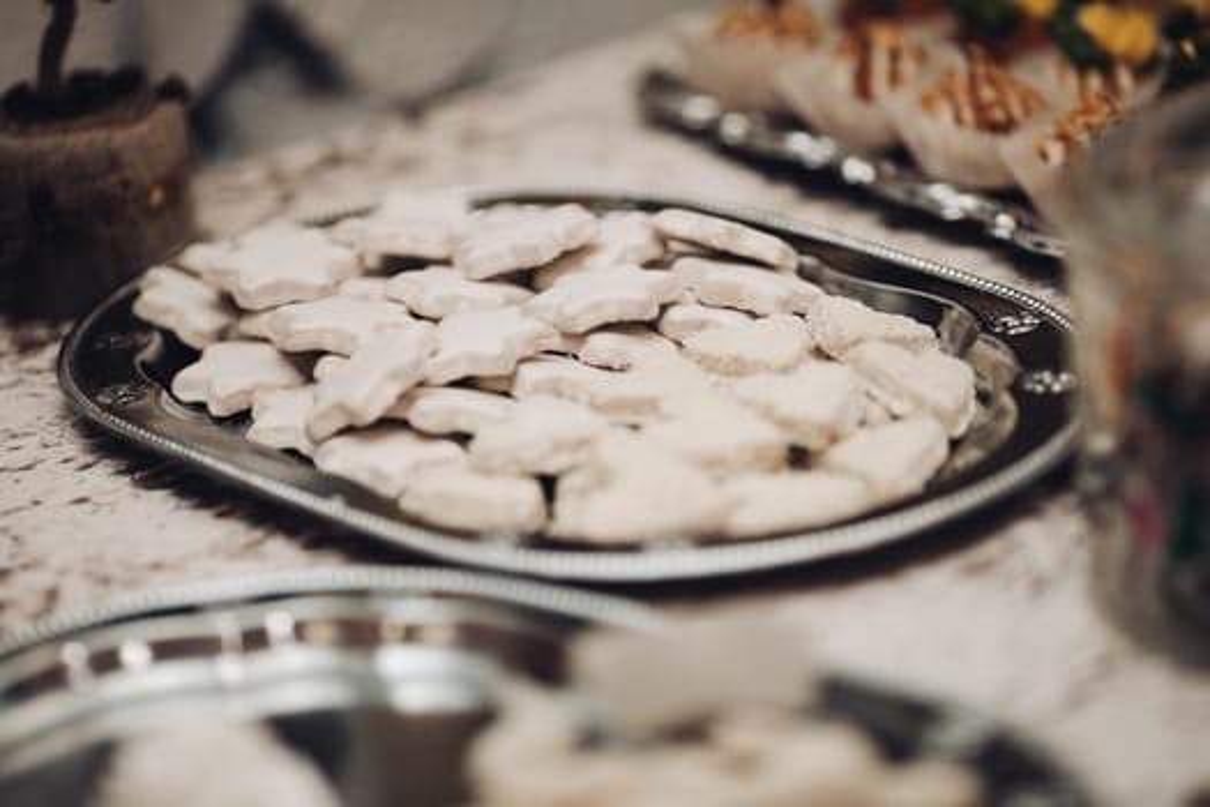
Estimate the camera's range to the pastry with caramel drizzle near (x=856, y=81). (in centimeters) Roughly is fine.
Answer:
Approximately 106 centimeters.
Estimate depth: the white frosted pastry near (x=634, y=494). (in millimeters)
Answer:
738 millimeters from the camera.
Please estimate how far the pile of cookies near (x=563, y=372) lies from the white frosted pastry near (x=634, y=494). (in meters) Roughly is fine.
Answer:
Estimated: 0.10 meters.
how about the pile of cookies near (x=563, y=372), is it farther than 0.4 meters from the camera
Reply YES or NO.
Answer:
YES
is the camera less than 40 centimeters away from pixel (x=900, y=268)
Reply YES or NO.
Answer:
NO
